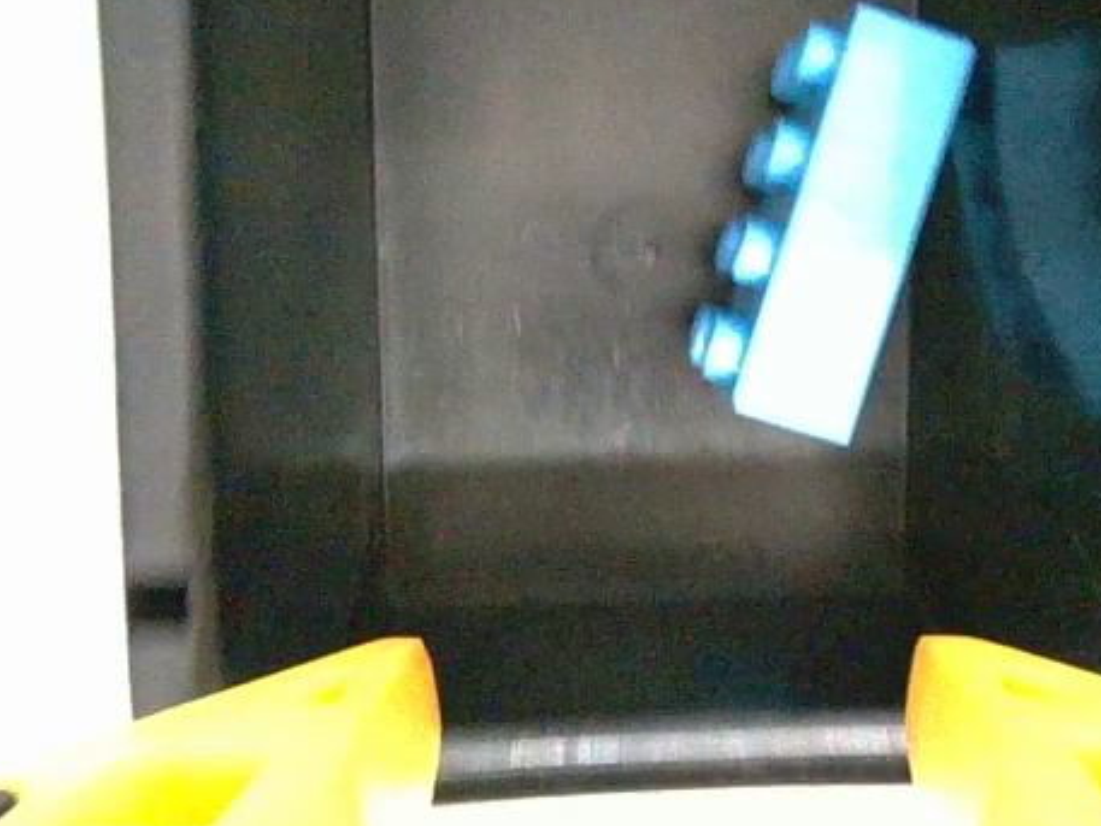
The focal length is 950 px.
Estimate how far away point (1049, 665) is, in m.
0.082
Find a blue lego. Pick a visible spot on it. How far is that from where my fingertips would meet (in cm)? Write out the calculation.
Where the fingertips would meet: pixel (672, 688), depth ~ 9.4 cm
Blue lego: pixel (873, 95), depth ~ 14.4 cm
Ahead = object depth - fingertip depth = 14.4 - 9.4 = 5.0 cm
Right of the fingertips ~ 3.1 cm
Down from the fingertips ~ -7.1 cm
Straight-line distance = sqrt(ahead**2 + right**2 + down**2) = sqrt(5.0**2 + 3.1**2 + (-7.1)**2) = 9.2 cm
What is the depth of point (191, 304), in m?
0.094
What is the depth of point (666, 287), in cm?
17.3
